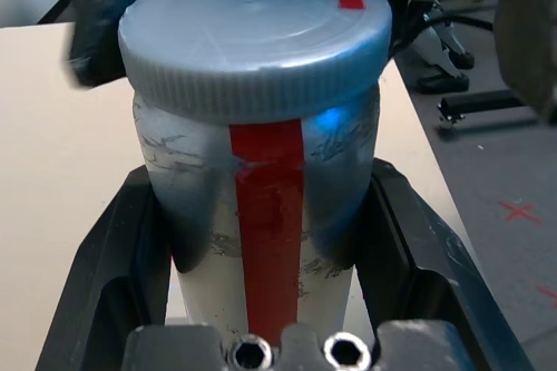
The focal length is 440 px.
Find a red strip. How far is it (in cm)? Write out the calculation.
Pixel: (270, 207)
Opposite edges: (241, 236), (301, 231)
Size in the image = √((301 - 241)² + (236 - 231)²) = 60 px
Real size ≈ 1.2 cm
Depth = focal length × real size / size in the image = 440 × 1.2 / 60 = 8.8 cm
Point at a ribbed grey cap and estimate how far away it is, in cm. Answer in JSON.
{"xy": [253, 38], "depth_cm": 7.7}
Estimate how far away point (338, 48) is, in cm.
7.3
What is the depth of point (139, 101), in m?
0.087
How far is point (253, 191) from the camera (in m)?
0.083
